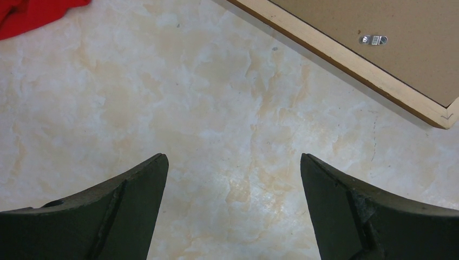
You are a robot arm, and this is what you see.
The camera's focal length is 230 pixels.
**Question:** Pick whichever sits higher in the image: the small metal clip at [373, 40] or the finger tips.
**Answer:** The small metal clip at [373, 40] is higher in the image.

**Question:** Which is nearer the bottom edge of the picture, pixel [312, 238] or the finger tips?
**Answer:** Pixel [312, 238] is nearer the bottom of the picture than the finger tips.

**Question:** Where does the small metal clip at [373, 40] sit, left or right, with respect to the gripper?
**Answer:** Pretty sure it's right.

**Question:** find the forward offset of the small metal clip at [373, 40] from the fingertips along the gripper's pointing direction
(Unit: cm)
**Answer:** 12.9 cm ahead.

